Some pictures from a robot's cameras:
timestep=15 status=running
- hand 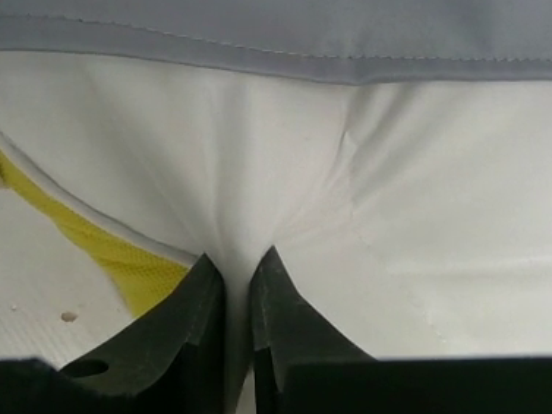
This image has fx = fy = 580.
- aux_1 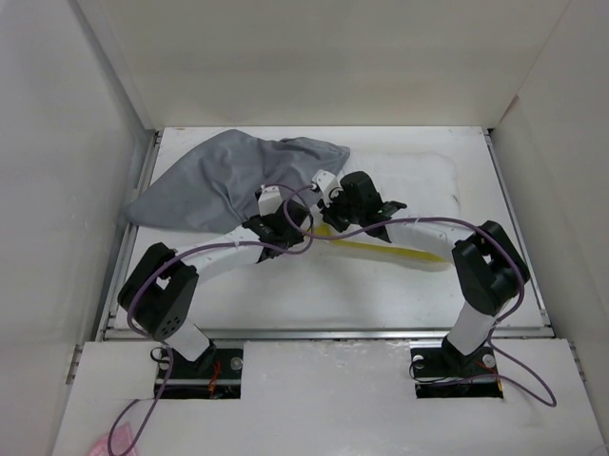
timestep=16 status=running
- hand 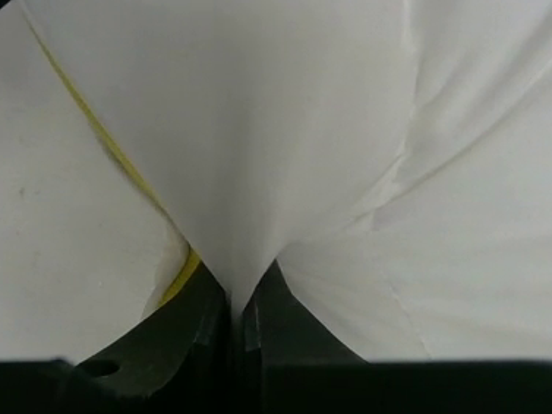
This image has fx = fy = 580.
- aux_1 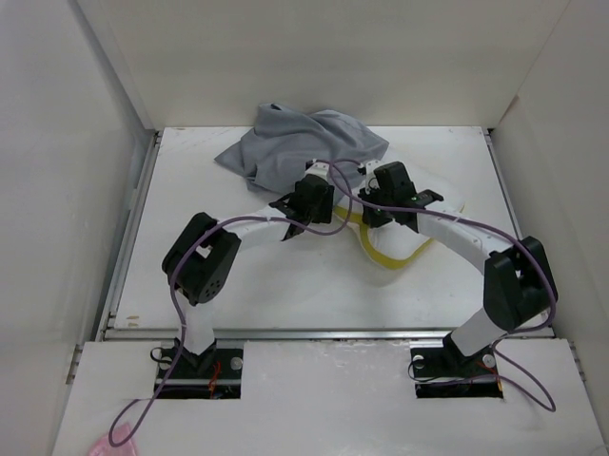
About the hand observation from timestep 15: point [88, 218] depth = 166 millimetres
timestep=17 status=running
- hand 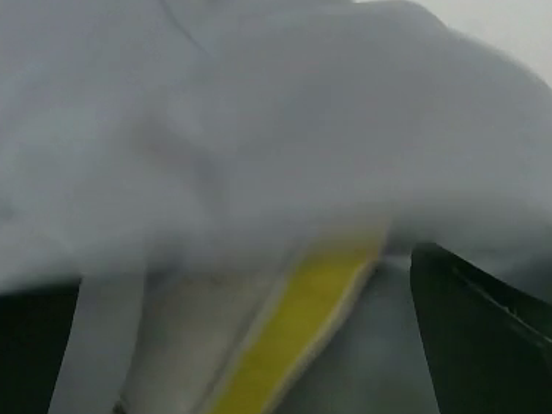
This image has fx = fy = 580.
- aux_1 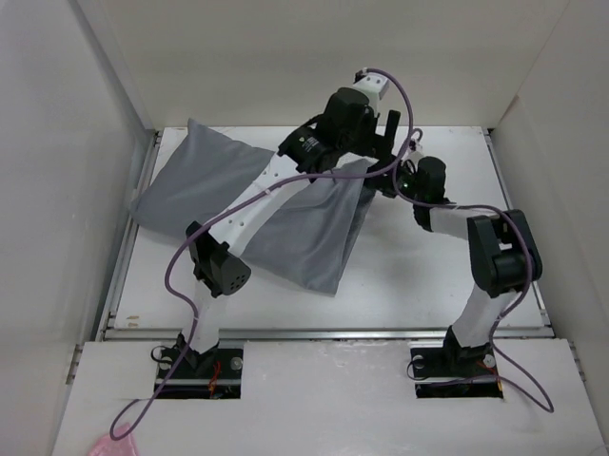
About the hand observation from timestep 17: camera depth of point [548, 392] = 80 millimetres
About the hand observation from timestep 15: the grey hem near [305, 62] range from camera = 179 millimetres
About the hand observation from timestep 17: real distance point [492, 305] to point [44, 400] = 95 millimetres
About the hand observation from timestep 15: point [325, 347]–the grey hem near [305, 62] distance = 115 millimetres
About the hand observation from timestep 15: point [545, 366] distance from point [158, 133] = 139 millimetres
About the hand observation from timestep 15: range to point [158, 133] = 162 millimetres
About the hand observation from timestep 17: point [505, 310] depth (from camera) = 97 millimetres
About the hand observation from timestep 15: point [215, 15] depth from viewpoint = 173 millimetres
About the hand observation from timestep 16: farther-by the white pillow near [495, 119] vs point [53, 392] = 184 millimetres
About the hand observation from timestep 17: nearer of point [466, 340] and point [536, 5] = point [466, 340]
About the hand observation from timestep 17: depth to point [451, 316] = 120 millimetres
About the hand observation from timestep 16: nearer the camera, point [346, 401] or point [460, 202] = point [346, 401]
